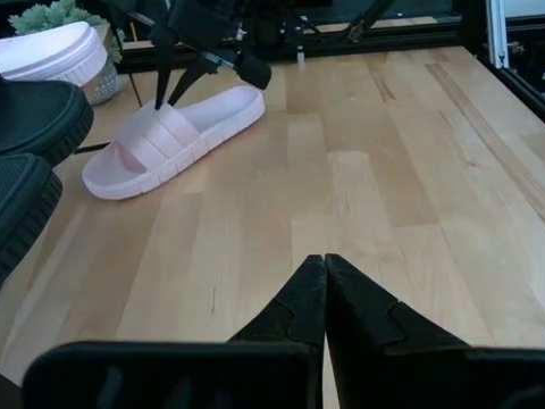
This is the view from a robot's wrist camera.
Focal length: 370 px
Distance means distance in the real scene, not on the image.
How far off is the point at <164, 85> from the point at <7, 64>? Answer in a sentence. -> Measured in 3D, the distance from the point at <7, 64> to the point at <164, 85> is 18.5 centimeters.
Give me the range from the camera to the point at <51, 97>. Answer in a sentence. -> The image puts the point at <51, 97> at a depth of 20.9 centimeters.
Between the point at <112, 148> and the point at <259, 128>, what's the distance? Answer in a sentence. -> Going straight from the point at <112, 148> to the point at <259, 128> covers 18.4 centimeters.
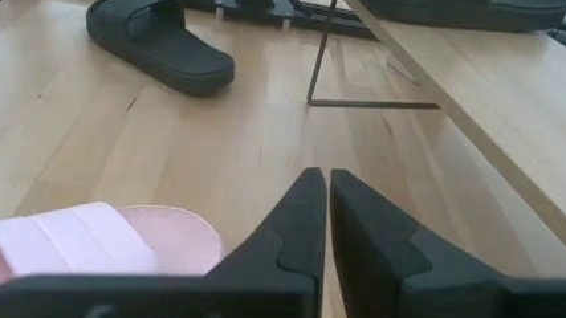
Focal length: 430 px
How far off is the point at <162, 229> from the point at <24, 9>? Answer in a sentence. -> Measured in 3D, the distance from the point at <24, 9> to the point at <162, 229> is 45.5 centimeters.
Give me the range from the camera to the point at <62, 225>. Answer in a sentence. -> The image puts the point at <62, 225> at a depth of 26.2 centimeters.
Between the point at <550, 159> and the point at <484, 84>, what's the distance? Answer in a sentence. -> Going straight from the point at <550, 159> to the point at <484, 84> covers 8.4 centimeters.
